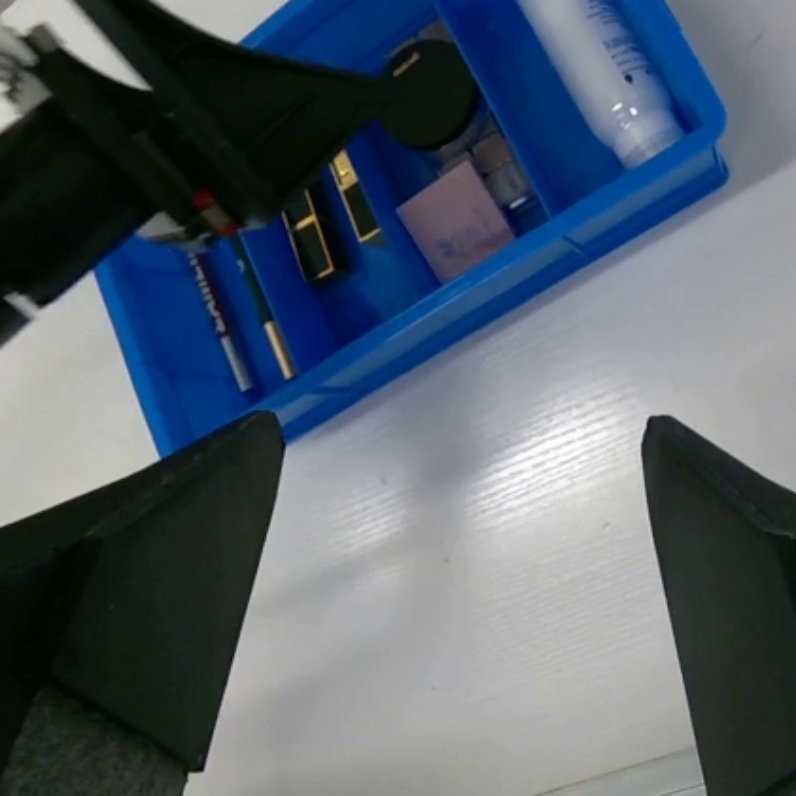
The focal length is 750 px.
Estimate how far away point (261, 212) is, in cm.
27.1
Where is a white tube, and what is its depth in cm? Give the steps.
Pixel: (624, 101)
Opposite edges: (553, 61), (622, 21)
Span in the image = √((622 - 553)² + (61 - 21)²) = 80 px
Actual span ≈ 4.0 cm
Depth = focal length · actual span / span in the image = 750 · 4.0 / 80 = 37.5 cm
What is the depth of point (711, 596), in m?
0.106
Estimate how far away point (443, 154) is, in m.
0.423
